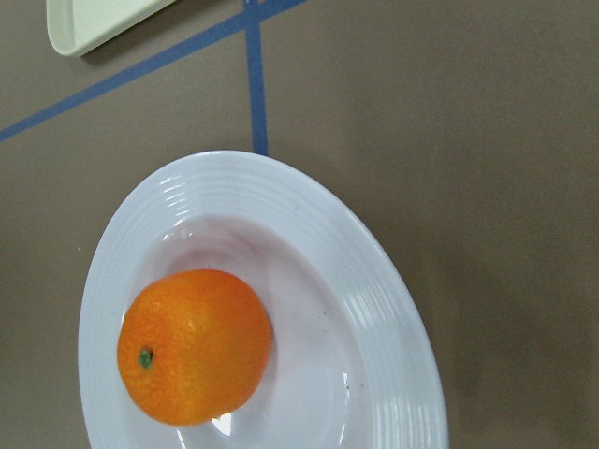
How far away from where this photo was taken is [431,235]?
0.181 metres

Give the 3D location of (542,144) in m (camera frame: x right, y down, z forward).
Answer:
(0.089, -0.029, 0.158)

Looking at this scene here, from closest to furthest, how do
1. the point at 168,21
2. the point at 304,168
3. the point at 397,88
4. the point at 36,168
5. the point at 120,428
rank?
the point at 397,88
the point at 304,168
the point at 120,428
the point at 168,21
the point at 36,168

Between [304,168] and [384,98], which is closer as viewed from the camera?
[384,98]

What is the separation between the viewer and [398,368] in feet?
0.505

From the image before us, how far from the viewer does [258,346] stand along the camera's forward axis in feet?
0.676

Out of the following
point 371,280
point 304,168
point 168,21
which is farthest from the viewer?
point 168,21

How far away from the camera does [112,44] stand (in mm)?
310

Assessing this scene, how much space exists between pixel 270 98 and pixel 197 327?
0.402 ft

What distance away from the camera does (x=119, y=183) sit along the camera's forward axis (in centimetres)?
30.5

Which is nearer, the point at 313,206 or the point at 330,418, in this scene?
the point at 313,206

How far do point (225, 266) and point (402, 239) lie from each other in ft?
0.317

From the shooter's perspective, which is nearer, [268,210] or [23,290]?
[268,210]

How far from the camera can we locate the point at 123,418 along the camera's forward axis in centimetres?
25.3

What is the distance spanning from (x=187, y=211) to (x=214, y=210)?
19mm

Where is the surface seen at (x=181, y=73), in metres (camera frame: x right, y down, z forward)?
(-0.074, -0.093, 0.269)

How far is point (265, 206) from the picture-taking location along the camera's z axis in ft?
0.626

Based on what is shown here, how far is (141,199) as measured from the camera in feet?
0.772

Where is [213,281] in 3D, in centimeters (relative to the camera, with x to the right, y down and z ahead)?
(-4.2, 2.8, 21.0)

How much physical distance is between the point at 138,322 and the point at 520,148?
176mm

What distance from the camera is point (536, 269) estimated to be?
15.9 cm

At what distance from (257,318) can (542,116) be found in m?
0.148

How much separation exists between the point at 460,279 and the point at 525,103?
71 mm
